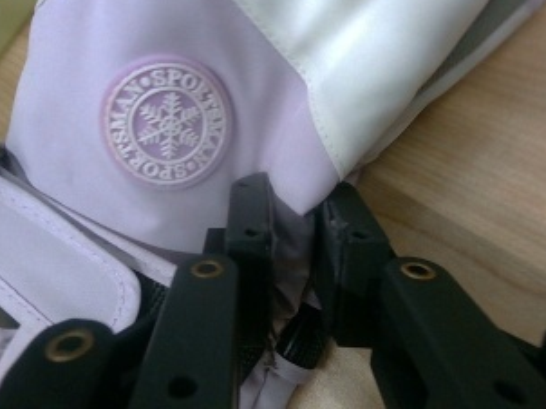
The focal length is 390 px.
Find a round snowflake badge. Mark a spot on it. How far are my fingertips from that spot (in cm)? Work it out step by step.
Where the fingertips would meet: pixel (281, 214), depth ≈ 11.2 cm
Round snowflake badge: pixel (167, 122), depth ≈ 9.2 cm
Ahead = object depth - fingertip depth = 9.2 - 11.2 = -2.0 cm
Right of the fingertips ≈ -2.8 cm
Down from the fingertips ≈ -2.3 cm
Total distance = √(ahead² + right² + down²) = √((-2.0)² + (-2.8)² + (-2.3)²) = 4.1 cm
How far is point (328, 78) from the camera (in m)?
0.092
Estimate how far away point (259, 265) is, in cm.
7.5
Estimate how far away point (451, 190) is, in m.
0.116
